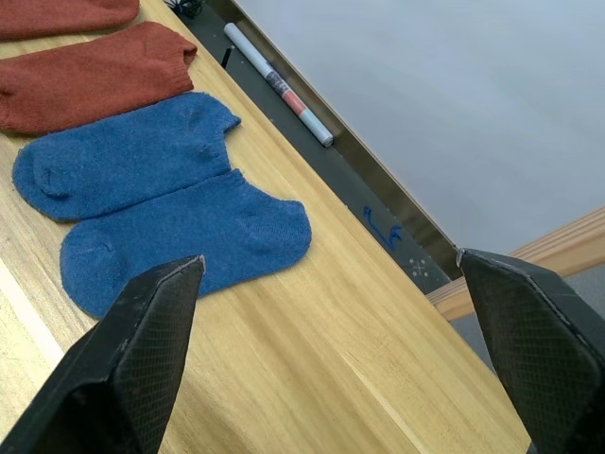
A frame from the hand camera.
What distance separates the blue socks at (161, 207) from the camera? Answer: ~0.255m
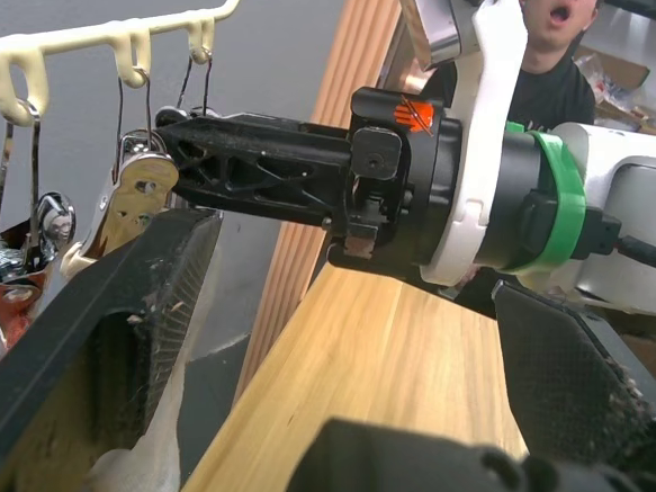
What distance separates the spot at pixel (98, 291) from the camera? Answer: ~0.064m
